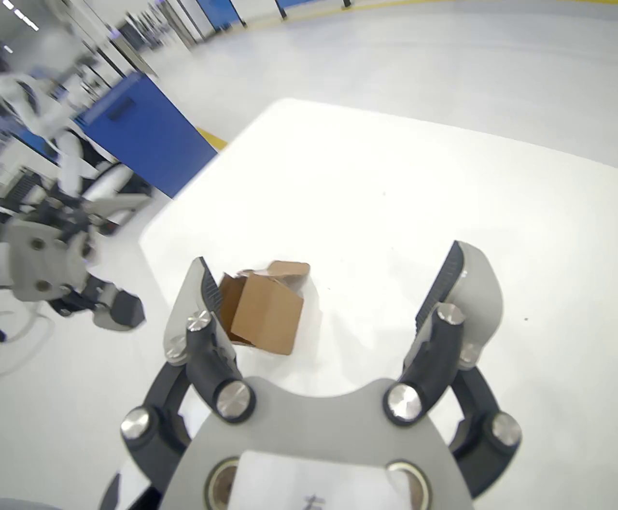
Say the depth of the carton at (266, 315). Reply in plain English. Answer: Depth: 11.0 inches.
how far away is the surface at (554, 198) from the camera in this shot
Reply in plain English. Answer: Estimated at 11.6 inches.
Estimate the true distance between the surface at (222, 242) and the surface at (425, 358). Reply in plain English. Answer: roughly 18.6 inches
What is the distance between the camera and the surface at (274, 139)? Reply in plain English. Answer: 23.8 inches or so.
